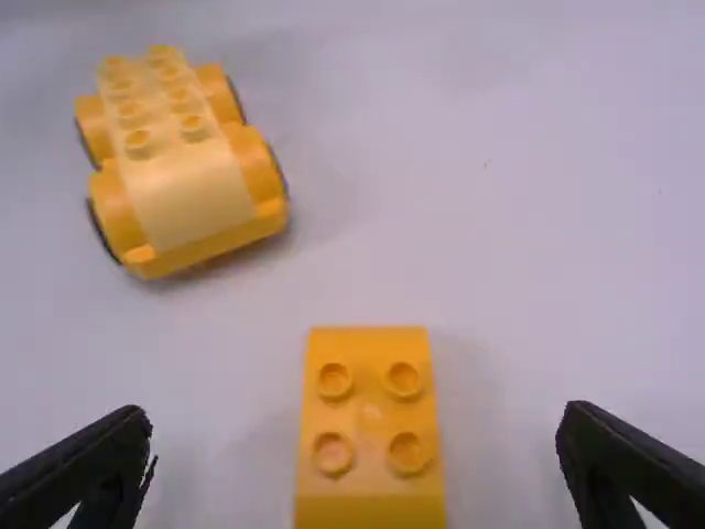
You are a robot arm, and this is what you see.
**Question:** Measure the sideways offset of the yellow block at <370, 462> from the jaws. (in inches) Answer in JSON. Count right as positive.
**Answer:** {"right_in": 0.1}

